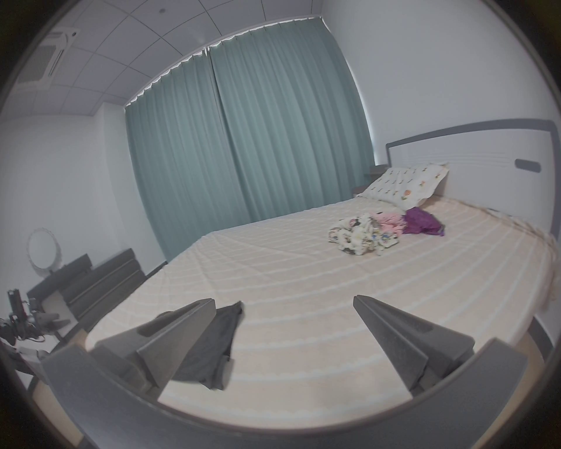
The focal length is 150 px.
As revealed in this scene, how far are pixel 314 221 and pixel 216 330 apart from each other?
861 mm

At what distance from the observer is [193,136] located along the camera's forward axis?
62.16 inches

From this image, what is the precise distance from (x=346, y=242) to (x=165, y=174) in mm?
2340

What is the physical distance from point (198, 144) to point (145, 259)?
181.8 centimetres

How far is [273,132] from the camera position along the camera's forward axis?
5.018 ft

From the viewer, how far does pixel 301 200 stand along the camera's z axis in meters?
1.751

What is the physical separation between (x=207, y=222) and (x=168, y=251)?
99.9 centimetres

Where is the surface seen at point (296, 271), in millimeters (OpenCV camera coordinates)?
(60, 173, 546)

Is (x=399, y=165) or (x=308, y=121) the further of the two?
(x=308, y=121)

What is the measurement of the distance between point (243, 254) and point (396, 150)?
59.48 inches

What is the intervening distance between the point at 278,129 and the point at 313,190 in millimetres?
787

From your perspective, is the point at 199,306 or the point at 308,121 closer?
the point at 199,306

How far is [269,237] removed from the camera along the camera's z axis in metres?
0.976

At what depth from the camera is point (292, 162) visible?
1.620 m

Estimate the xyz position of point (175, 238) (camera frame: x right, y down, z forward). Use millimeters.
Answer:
(-1608, 221, 2055)

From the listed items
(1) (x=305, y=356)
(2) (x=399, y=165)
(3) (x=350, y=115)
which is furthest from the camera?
(3) (x=350, y=115)

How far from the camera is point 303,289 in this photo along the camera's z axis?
443 mm

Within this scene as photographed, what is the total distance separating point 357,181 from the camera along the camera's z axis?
1.676 metres

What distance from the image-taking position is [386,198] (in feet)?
3.031

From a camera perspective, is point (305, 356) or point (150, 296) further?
point (150, 296)

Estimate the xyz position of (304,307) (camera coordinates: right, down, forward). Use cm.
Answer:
(6.5, 22.3, 37.4)

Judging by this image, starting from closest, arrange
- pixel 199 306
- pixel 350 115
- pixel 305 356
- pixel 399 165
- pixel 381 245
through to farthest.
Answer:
pixel 199 306
pixel 305 356
pixel 381 245
pixel 399 165
pixel 350 115

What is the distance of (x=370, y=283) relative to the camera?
0.378m
